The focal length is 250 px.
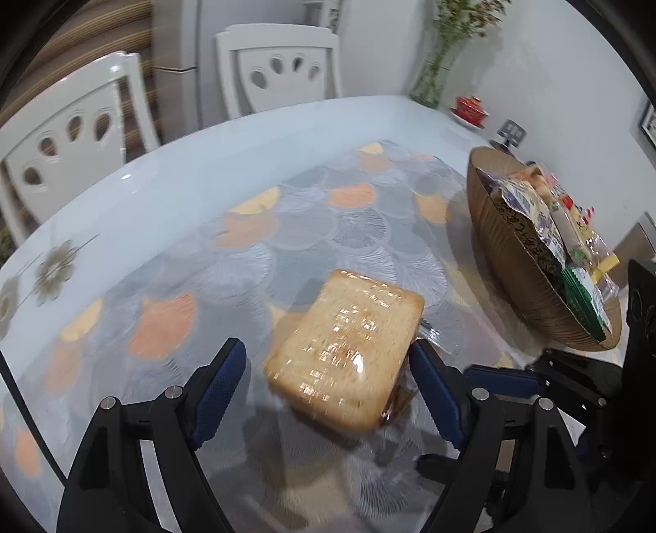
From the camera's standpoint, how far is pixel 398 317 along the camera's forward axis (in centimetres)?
11.6

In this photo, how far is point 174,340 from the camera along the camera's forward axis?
12.9 cm

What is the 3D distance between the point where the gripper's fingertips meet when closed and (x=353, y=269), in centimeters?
6.6

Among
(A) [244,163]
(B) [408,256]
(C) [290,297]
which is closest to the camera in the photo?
(C) [290,297]

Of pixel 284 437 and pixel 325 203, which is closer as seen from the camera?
pixel 284 437

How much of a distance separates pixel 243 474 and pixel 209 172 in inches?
10.77

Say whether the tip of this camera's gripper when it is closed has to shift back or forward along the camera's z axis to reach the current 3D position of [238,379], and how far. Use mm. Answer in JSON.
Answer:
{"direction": "back", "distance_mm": 28}

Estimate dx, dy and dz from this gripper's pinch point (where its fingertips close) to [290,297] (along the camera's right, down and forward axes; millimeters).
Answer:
(-22, -20, 30)

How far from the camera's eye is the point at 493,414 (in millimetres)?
57

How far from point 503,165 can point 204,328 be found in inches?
14.30

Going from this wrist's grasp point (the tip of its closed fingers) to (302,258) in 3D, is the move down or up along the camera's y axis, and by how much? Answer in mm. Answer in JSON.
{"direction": "up", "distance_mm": 46}

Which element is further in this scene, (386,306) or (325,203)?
(325,203)

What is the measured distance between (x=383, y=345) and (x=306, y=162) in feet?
0.772

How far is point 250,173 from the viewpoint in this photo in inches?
9.70

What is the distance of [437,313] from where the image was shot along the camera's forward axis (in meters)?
0.173

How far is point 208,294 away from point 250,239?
5.7 centimetres

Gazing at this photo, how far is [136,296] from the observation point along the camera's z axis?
0.473 ft

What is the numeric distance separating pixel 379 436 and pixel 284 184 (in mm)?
230

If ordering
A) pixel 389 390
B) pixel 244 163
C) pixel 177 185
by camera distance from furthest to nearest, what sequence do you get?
1. pixel 244 163
2. pixel 177 185
3. pixel 389 390

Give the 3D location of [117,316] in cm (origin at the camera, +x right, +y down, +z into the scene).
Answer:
(-14.7, 3.0, 13.1)

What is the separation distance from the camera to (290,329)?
0.150m

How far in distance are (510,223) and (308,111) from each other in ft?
1.241

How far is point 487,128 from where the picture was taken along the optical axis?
570mm

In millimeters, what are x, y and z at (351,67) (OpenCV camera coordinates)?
(78, -631, 572)

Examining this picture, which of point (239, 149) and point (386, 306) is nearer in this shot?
point (386, 306)

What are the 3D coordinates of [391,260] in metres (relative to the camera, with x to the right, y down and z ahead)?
(0.051, -0.011, 0.191)

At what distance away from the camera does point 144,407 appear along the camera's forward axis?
6.1 cm
